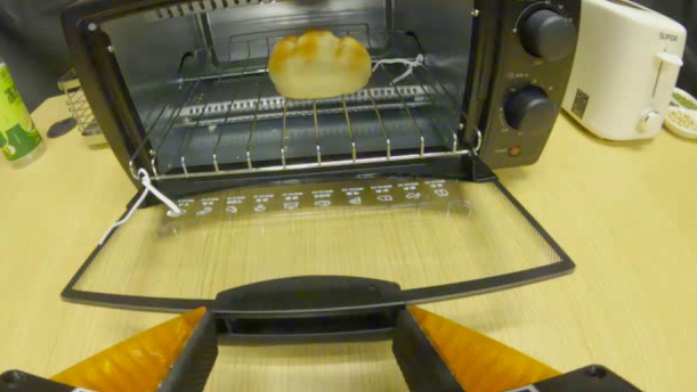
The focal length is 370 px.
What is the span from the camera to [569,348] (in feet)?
0.588

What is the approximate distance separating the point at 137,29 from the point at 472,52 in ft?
0.755

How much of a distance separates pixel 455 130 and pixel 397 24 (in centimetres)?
18.0

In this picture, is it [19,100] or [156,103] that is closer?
[156,103]

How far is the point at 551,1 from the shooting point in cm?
17.6

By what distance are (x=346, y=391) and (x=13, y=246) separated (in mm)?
329

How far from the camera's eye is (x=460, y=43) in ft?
0.747

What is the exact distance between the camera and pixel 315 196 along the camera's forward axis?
0.958 feet

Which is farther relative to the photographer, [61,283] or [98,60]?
[61,283]

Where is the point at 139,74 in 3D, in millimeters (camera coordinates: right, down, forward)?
(-148, -100, 225)

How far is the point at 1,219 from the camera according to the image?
0.272 meters

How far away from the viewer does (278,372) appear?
0.182 meters

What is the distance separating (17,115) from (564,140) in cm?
62.1

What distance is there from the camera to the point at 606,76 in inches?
11.24

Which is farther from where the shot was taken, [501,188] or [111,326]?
[501,188]

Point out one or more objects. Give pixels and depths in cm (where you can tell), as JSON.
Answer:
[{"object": "small dish", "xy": [696, 117]}, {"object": "golden bun", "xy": [318, 63]}, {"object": "white toaster", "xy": [625, 63]}, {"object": "white string", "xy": [172, 206]}, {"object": "wire rack", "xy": [296, 136]}, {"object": "black toaster oven", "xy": [528, 62], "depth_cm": 20.9}]

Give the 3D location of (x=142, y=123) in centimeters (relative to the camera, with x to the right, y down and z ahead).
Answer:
(-14.8, -6.0, 23.6)

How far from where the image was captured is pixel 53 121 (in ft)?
1.373
